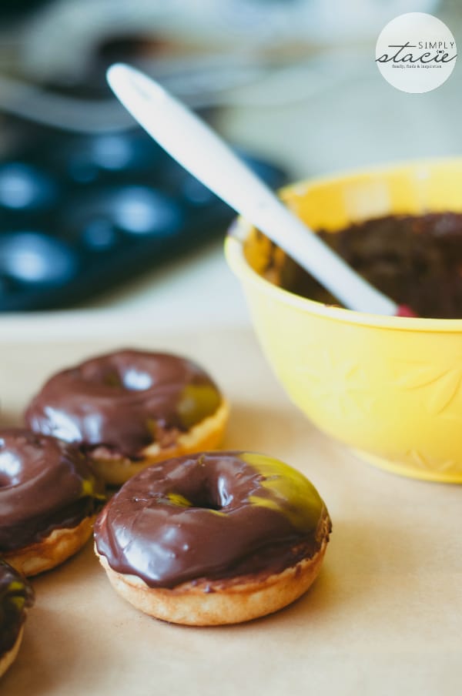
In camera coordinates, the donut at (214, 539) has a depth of 42.4 centimeters.
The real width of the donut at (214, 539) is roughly 7.9 centimeters.
